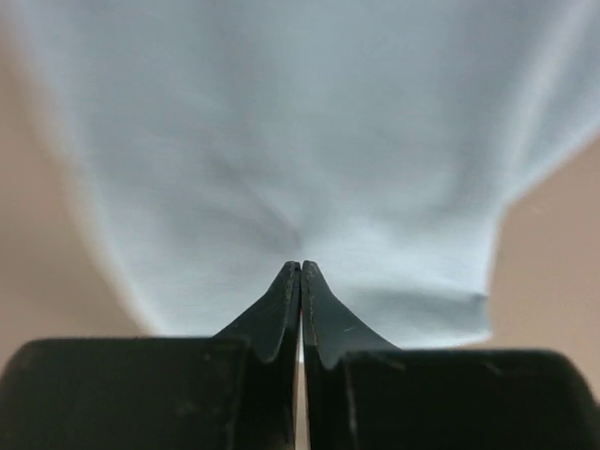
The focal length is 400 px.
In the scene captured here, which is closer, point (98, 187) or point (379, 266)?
point (98, 187)

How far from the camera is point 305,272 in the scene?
13.0cm

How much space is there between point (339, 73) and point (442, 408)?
0.119 metres

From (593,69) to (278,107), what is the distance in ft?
0.350

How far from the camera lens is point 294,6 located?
4.60 inches

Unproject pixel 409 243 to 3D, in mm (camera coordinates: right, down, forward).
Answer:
(49, 8, 177)

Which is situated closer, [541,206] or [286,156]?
[286,156]

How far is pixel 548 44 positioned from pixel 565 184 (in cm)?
6.1

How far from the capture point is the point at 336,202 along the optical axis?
0.528 ft

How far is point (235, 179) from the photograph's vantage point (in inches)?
6.04

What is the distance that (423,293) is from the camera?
192 millimetres

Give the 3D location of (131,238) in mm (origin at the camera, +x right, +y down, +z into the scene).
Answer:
(-73, 6, 171)

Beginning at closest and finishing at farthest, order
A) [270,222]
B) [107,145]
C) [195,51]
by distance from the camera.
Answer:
[195,51] < [107,145] < [270,222]

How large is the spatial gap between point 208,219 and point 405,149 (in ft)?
0.278

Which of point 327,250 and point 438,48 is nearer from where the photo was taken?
point 438,48

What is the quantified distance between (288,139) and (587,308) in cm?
18.4

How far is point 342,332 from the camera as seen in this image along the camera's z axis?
8.1 centimetres

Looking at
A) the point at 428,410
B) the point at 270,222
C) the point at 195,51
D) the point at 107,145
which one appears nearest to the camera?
the point at 428,410

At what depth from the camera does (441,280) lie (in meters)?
0.189

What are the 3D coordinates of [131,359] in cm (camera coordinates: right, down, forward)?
(-1.4, 1.2, 3.4)

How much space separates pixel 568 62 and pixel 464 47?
35mm

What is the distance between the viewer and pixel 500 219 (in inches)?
6.91

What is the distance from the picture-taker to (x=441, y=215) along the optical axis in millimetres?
170
